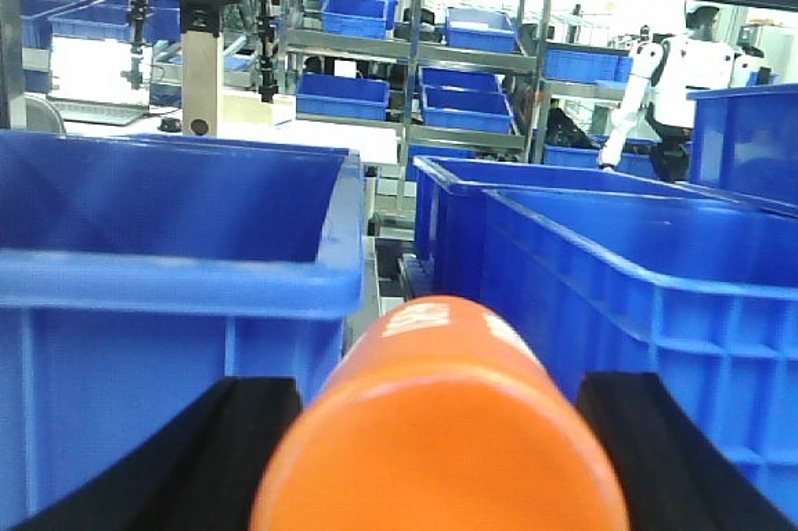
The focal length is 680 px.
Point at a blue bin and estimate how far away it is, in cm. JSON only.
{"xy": [681, 289], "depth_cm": 28.4}
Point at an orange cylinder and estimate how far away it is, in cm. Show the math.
Location: (440, 465)
Endpoints: (281, 441), (596, 441)
Span in pixels = 596 − 281 = 315 px
Physical span ≈ 3.8 cm
Distance from the camera = focal length × physical span / span in pixels = 680 × 3.8 / 315 = 8.2 cm
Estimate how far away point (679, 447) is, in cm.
9.3
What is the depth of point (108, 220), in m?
0.65
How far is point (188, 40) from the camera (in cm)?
170.0
